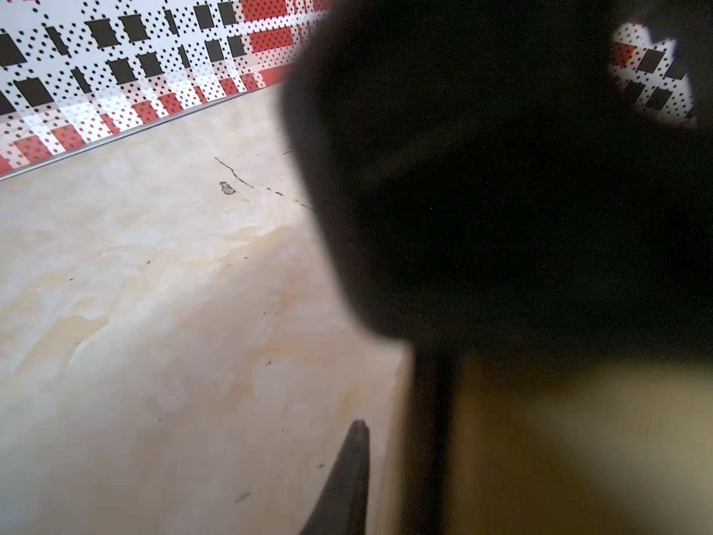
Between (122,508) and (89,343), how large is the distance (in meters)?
0.091

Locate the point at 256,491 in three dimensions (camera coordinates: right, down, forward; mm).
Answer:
(-43, 92, 139)

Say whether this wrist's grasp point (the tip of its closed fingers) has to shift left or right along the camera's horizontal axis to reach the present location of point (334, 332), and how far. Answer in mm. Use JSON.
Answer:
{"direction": "left", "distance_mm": 21}

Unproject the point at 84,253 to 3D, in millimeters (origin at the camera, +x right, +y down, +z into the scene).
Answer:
(-189, -10, 232)

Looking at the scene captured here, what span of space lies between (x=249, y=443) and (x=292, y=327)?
0.060 metres

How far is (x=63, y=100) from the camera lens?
346 mm

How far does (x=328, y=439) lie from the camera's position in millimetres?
150

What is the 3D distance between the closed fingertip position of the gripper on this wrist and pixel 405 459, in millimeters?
62

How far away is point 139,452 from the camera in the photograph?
15.2 cm

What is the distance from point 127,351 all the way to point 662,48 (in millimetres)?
588

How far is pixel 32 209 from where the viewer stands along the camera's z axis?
264 millimetres

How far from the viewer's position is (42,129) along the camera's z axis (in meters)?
0.343

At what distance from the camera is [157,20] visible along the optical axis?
36.3cm

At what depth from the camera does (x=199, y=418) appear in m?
0.160

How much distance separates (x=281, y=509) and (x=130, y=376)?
10.7cm

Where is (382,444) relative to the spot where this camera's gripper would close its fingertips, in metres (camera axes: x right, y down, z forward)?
(0.005, 0.031, 0.053)

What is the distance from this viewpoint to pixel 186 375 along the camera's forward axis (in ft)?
0.569

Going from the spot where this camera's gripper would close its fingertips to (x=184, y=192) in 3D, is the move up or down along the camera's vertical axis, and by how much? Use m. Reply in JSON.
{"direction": "up", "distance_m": 0.110}

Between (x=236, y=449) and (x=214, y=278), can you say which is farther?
(x=214, y=278)

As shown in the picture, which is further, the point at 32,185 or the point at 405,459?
the point at 32,185

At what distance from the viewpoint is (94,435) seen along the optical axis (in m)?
0.157

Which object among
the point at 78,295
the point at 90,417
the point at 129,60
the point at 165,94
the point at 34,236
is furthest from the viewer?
the point at 165,94

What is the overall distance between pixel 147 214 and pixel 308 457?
0.220 meters

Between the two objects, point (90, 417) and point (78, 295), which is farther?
point (78, 295)

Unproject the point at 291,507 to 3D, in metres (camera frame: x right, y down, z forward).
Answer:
(-0.027, 0.097, 0.135)

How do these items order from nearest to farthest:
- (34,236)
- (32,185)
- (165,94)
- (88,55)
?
(34,236), (32,185), (88,55), (165,94)

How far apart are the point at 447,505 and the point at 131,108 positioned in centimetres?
48.2
